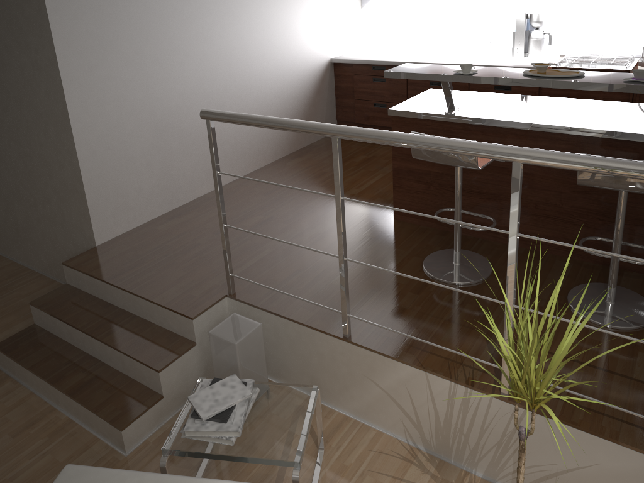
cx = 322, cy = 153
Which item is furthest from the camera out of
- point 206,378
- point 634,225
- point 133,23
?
point 133,23

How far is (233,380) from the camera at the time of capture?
2.33m

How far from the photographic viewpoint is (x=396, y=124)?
3.60 metres

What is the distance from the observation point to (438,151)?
6.76 feet

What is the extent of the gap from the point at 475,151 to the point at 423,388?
3.75 feet

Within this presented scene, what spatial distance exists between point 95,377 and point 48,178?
4.99 feet

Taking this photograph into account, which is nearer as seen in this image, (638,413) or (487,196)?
(638,413)

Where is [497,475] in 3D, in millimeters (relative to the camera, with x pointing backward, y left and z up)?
(-2337, -746, -1365)

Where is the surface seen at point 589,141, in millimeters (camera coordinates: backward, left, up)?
(-2951, -1434, 62)

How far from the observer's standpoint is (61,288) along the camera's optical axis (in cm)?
351

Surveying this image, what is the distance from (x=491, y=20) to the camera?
534 cm

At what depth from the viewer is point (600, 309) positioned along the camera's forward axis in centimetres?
268

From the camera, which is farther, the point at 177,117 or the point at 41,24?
the point at 177,117

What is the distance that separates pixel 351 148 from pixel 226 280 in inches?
99.1

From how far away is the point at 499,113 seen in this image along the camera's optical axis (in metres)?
3.32

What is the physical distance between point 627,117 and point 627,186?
90 cm

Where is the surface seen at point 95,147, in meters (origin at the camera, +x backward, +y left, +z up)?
(-3.61, 1.49, 0.04)

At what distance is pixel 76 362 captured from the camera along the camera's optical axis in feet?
9.97

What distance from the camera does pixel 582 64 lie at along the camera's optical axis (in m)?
4.92

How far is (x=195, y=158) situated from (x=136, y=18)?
1170mm

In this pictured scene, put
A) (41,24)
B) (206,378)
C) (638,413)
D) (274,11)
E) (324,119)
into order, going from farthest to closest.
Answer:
(324,119) → (274,11) → (41,24) → (206,378) → (638,413)

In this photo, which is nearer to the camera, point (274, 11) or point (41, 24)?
point (41, 24)

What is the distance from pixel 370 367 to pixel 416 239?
1121 millimetres
